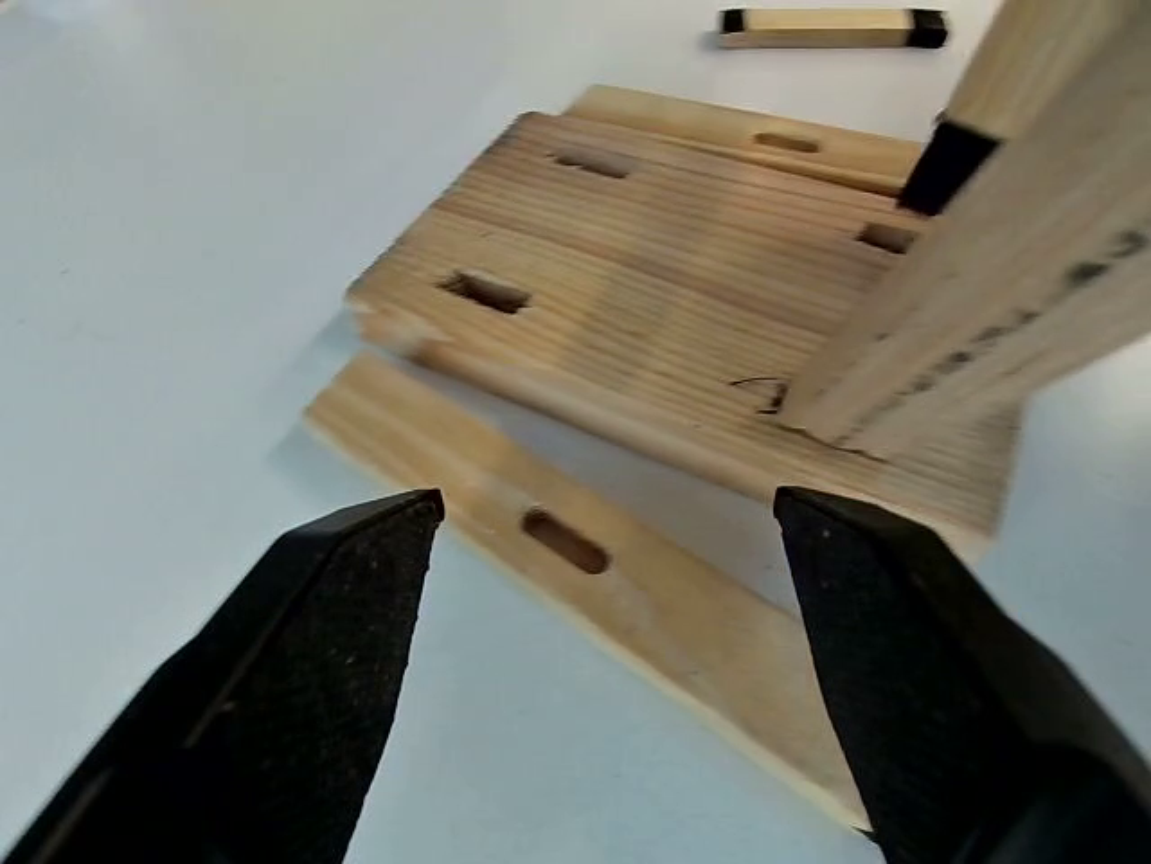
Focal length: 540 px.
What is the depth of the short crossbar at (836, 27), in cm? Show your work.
Real size ≈ 12.5 cm
Edges: (718, 27), (946, 27)
Apparent size = 946 - 718 = 228 px
Depth = focal length · real size / apparent size = 540 · 12.5 / 228 = 29.6 cm
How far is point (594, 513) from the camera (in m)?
0.160
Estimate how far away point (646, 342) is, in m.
0.178
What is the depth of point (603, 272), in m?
0.195
